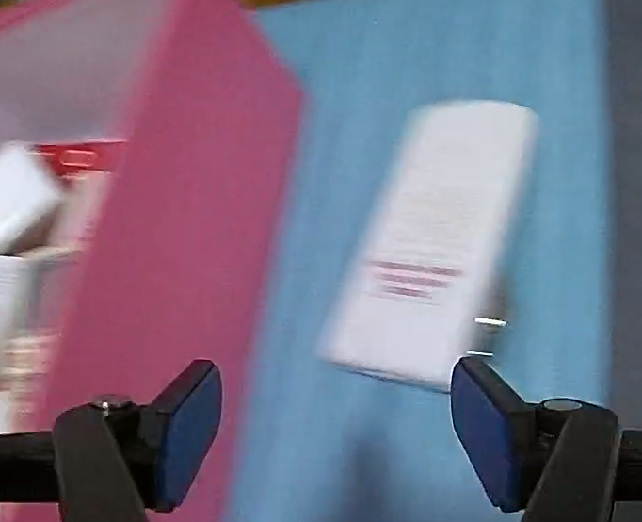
Query: Nearer to camera: the point at (209, 254), or the point at (478, 56)?
1) the point at (478, 56) 2) the point at (209, 254)
Result: 2
Query: Nearer to camera: the point at (83, 460), or the point at (268, 212)?
1) the point at (268, 212) 2) the point at (83, 460)
Result: 2
Query: What distance is there between the point at (83, 460) and the point at (268, 212)?
1) 21.4 cm 2) 43.6 cm
Result: 1
Query: What depth would a depth sensor at the camera report for the point at (215, 60)?
1) 52.2 cm 2) 36.7 cm 3) 25.9 cm
Result: 3
Query: need distance the point at (215, 253) to the point at (215, 60)
1) 7.4 cm 2) 0.9 cm 3) 1.8 cm 4) 3.6 cm
Result: 1
